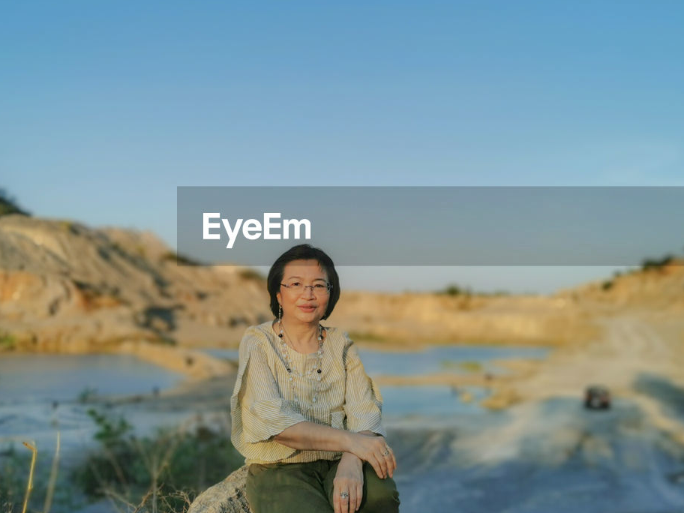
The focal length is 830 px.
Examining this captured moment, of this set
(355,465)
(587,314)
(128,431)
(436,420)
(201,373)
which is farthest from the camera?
(587,314)

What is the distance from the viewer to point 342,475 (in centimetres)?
347

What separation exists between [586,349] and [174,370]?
33.5 m

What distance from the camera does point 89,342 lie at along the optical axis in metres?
25.2

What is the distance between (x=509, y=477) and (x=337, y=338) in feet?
39.0

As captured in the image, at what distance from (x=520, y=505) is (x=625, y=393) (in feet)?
77.3

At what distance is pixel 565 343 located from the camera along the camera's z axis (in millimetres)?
64091

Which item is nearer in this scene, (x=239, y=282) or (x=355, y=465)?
(x=355, y=465)

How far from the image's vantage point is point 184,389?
909 inches

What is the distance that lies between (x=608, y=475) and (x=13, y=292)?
16054 millimetres

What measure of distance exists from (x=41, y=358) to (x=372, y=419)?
780 inches

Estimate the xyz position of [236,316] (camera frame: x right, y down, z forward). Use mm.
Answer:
(-4708, 2690, 36986)

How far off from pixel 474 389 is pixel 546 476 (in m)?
17.8

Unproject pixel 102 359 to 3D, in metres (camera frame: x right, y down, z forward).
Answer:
(-7.20, 3.10, 24.85)

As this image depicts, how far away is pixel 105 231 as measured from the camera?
120 feet

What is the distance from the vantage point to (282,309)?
3944 mm

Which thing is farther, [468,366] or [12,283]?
[468,366]

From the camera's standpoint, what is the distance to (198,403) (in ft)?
66.1

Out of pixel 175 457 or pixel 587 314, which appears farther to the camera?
pixel 587 314

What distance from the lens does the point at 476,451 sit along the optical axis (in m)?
17.3

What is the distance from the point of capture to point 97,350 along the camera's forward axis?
25.2 metres

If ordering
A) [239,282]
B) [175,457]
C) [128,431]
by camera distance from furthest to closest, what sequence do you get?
[239,282], [128,431], [175,457]

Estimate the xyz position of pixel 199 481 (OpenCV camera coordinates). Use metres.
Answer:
(-1.74, 2.76, 10.22)
